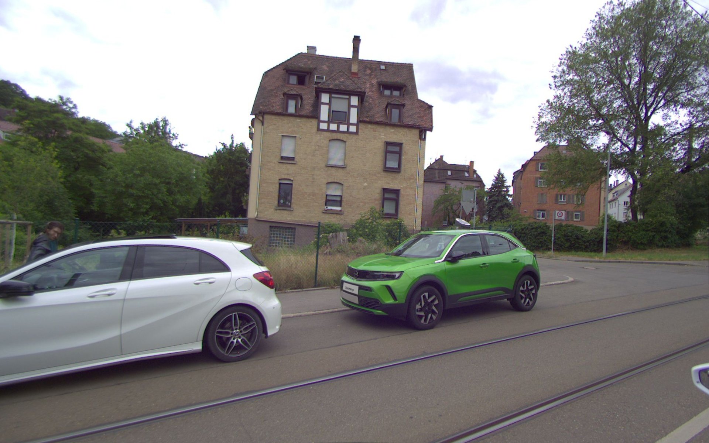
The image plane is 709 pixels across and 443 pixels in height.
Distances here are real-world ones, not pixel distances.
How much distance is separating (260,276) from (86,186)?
50910mm

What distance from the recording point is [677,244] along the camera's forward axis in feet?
86.6

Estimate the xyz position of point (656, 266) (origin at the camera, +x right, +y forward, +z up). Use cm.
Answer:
(1289, 1566, -174)

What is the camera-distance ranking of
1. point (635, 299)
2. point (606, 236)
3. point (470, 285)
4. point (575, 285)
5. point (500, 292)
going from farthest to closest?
point (606, 236) > point (575, 285) > point (635, 299) > point (500, 292) > point (470, 285)

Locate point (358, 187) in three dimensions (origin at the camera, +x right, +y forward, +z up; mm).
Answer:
(62, 25704, 2485)

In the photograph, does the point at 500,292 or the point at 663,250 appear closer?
the point at 500,292

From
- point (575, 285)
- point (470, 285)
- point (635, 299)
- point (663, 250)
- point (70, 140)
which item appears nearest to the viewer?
point (470, 285)

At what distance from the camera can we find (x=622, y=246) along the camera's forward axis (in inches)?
1057

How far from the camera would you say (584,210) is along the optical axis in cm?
6719

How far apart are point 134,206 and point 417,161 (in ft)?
106

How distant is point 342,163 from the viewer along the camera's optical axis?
25.6 meters

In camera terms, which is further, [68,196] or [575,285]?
[68,196]

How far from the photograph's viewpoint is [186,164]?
45.2 m

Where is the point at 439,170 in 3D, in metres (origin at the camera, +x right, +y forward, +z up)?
(16.90, 74.49, 10.53)

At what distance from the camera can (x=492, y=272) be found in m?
6.49

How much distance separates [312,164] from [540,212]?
6286 cm

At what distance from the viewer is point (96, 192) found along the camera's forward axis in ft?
126

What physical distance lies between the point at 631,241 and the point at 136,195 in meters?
53.4

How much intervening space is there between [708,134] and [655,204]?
18.0 feet

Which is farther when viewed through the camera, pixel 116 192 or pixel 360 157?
pixel 116 192

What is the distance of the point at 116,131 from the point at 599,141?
2582 inches

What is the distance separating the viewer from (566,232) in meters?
29.0

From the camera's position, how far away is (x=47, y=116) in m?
37.4
